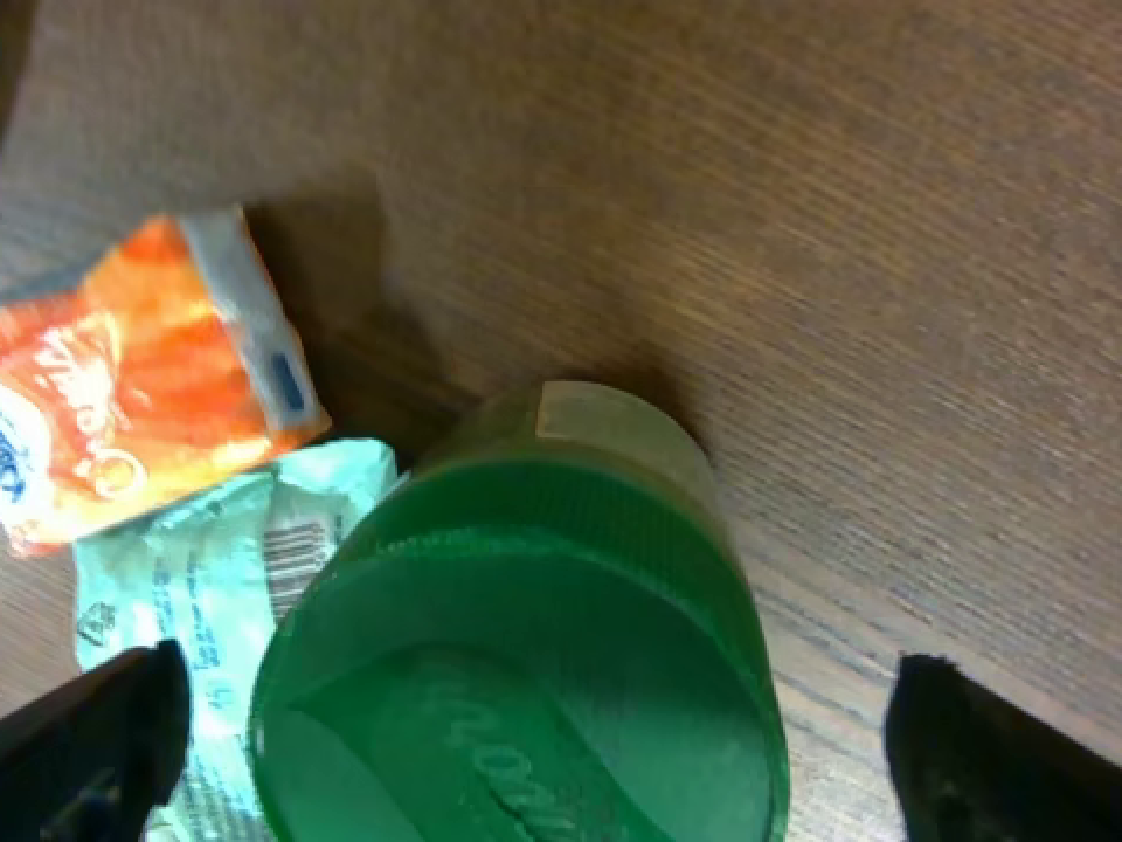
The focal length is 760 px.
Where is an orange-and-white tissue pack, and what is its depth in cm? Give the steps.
Position in the image: (122, 387)
Edge pixels: (73, 279), (171, 502)
Size in the image = √((171 - 73)² + (502 - 279)²) = 244 px
Actual size ≈ 4.6 cm
Distance from the camera = focal length × actual size / size in the image = 760 × 4.6 / 244 = 14.3 cm
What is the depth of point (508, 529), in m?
0.082
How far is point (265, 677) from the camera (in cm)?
9.2
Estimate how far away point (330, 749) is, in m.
0.092
